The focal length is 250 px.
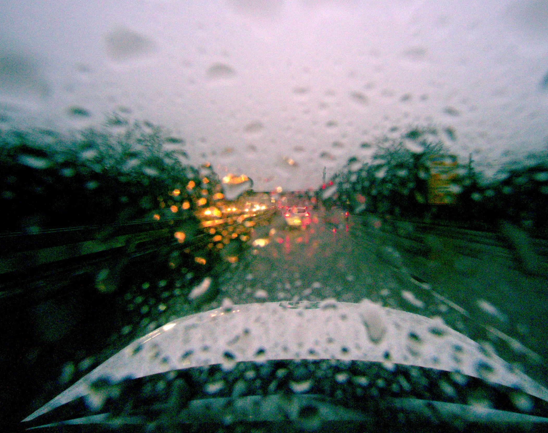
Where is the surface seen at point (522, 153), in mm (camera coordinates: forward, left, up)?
(17049, -18595, 4651)

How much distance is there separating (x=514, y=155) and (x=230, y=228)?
23962 millimetres

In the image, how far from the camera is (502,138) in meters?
17.6

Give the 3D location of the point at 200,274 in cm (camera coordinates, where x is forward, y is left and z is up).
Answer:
(554, 152, -120)

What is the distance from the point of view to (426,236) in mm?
20593

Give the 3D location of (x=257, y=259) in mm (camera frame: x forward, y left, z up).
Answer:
(7389, 445, -1209)

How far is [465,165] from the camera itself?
19399 millimetres

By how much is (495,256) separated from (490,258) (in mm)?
353

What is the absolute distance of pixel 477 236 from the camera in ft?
62.4

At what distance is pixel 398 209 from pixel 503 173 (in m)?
8.14

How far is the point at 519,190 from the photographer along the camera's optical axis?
54.6 feet

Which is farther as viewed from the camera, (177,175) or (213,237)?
(177,175)

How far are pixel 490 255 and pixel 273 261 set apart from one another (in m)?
20.7

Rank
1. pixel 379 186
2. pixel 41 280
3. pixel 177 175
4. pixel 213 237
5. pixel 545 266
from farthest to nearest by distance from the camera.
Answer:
pixel 177 175 > pixel 379 186 > pixel 213 237 > pixel 545 266 > pixel 41 280

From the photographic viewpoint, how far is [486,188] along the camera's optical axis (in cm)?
1872

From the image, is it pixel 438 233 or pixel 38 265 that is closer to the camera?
pixel 38 265

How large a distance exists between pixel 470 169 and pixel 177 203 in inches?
1662

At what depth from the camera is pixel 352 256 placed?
7547 mm

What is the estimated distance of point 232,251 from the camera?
8330mm

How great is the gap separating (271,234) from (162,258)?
1795 inches

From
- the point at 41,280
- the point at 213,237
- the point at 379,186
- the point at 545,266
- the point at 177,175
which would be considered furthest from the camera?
the point at 177,175

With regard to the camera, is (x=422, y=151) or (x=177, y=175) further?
(x=177, y=175)

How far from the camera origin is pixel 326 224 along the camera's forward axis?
76.6 feet
